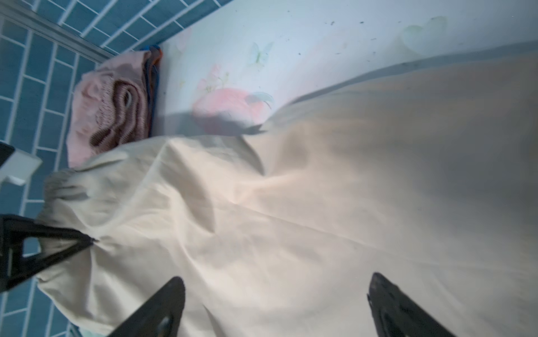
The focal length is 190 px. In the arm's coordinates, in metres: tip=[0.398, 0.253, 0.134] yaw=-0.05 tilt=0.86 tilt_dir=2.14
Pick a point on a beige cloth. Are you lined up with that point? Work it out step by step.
Beige cloth: at (385, 178)
Spot straight below the gripper: (337, 249)
Offset right in the picture: about 0.048 m
Offset up in the picture: about 0.061 m
Picture right, in the arm's axes = (cos(yaw), sin(yaw)) = (cos(-0.05), sin(-0.05)) = (0.999, -0.050)
Picture up, in the arm's axes = (-sin(yaw), cos(yaw)) = (0.050, 0.999)
Move = offset right * picture right + offset up * picture up = 0.048 * (0.999, -0.050) + 0.061 * (0.050, 0.999) = (0.051, 0.059) m
New position = tip + move = (0.398, 0.253) + (0.051, 0.059) = (0.449, 0.312) m
Distance to move = sqrt(0.051^2 + 0.059^2) = 0.078 m
Lined up (within 0.02 m)? 0.078 >= 0.02, so no
